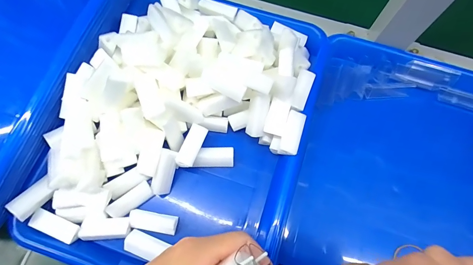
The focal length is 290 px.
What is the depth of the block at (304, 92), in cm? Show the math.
Opposite edges: (308, 71), (294, 109)
True size ≈ 4.4 cm
Size in pixels = sqrt((308 - 294)^2 + (109 - 71)^2) = 40 px
Depth = focal length * true size / size in pixels = 290 * 4.4 / 40 = 31.9 cm
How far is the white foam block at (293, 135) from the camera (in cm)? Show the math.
Opposite edges: (297, 111), (286, 154)
True size ≈ 4.6 cm
Size in pixels = sqrt((297 - 286)^2 + (154 - 111)^2) = 44 px
Depth = focal length * true size / size in pixels = 290 * 4.6 / 44 = 30.3 cm
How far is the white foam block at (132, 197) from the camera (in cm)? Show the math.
Opposite edges: (109, 215), (150, 187)
True size ≈ 5.1 cm
Size in pixels = sqrt((150 - 109)^2 + (215 - 187)^2) = 50 px
Depth = focal length * true size / size in pixels = 290 * 5.1 / 50 = 29.6 cm
